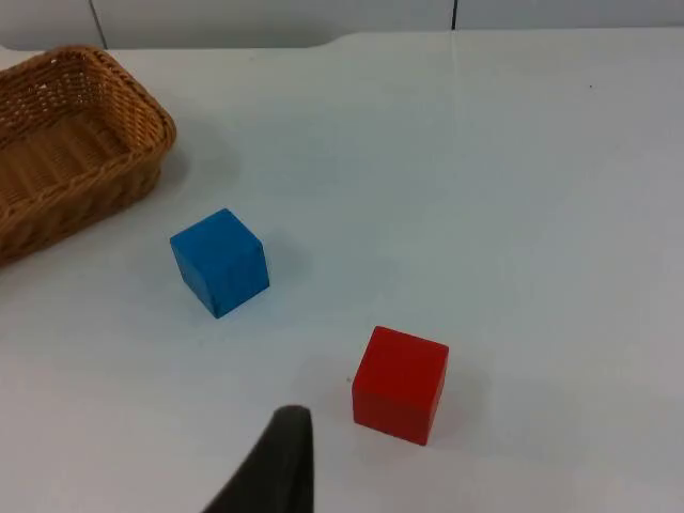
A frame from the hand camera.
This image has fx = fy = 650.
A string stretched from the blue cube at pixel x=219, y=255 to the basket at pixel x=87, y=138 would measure 236 millimetres.
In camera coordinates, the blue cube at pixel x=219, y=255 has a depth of 460 millimetres.
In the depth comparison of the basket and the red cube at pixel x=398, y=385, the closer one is the red cube.
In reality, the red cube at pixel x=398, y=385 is 51 millimetres wide.
